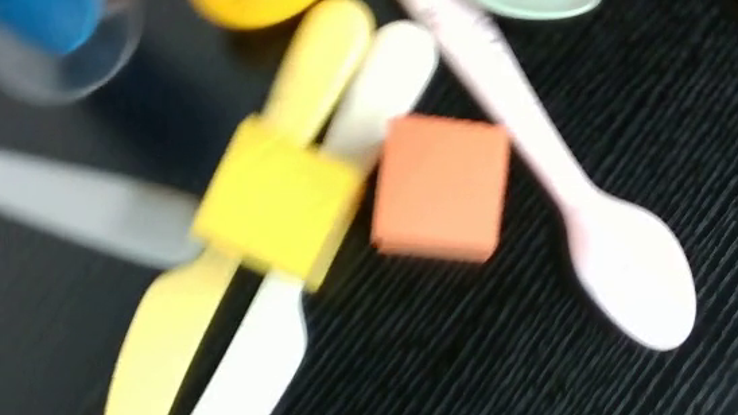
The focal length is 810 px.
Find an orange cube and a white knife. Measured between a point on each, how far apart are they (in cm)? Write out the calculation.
Orange cube: pixel (441, 187), depth: about 24.9 cm
White knife: pixel (261, 330), depth: about 27.5 cm
Offset in the image plane: about 7.5 cm
Depth offset = 27.5 - 24.9 = 2.6 cm
Straight-line distance = sqrt(offset in the image plane^2 + depth offset^2) = sqrt(7.5^2 + 2.6^2) = 7.9 cm
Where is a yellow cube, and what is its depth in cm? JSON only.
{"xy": [279, 200], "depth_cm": 24.9}
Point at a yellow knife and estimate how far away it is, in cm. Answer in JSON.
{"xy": [202, 293], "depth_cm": 28.0}
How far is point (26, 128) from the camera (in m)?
0.288
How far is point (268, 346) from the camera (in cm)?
27.5
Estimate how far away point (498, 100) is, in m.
0.277
